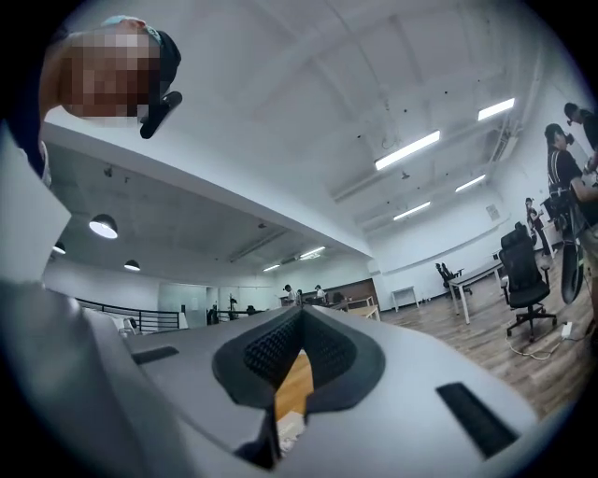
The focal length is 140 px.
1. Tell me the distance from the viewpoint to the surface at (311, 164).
8.4 ft
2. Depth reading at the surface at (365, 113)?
5.6 ft
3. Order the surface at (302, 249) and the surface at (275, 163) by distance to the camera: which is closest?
The surface at (275, 163)
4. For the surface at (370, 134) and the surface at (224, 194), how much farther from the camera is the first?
2.9 ft
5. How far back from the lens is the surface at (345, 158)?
8.1 ft
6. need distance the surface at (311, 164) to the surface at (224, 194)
6.4 ft
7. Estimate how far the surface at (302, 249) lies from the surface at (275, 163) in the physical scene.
14.0 ft
